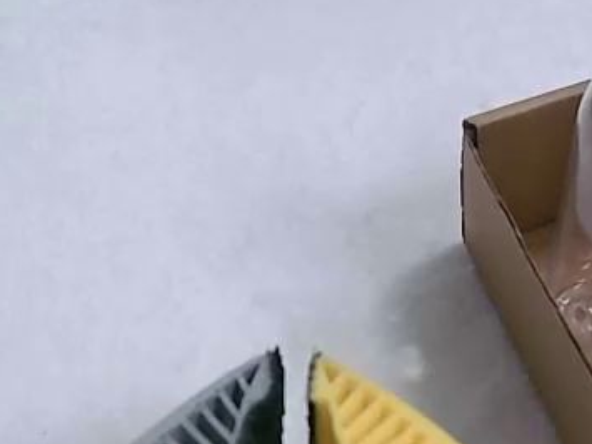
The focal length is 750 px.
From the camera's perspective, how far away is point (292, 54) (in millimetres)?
318

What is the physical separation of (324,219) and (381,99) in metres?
0.063

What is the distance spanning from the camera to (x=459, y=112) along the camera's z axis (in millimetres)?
280

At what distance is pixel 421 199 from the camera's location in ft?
0.838

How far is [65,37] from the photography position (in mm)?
350

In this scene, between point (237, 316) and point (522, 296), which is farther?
point (237, 316)

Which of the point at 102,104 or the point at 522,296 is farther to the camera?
the point at 102,104

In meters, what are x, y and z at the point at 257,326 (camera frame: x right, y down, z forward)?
(-0.012, 0.032, 0.233)

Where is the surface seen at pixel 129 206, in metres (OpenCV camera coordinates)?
(-0.060, -0.006, 0.275)

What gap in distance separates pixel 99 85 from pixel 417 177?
14.5 centimetres

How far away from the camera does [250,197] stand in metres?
0.268

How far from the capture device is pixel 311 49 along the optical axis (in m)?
0.318

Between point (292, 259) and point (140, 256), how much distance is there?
0.172 ft

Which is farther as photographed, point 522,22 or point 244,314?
point 522,22

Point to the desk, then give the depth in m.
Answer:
(60,107), 0.318 m

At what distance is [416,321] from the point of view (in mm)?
225

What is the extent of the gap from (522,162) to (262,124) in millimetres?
112

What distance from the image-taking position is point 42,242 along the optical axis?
0.270 metres
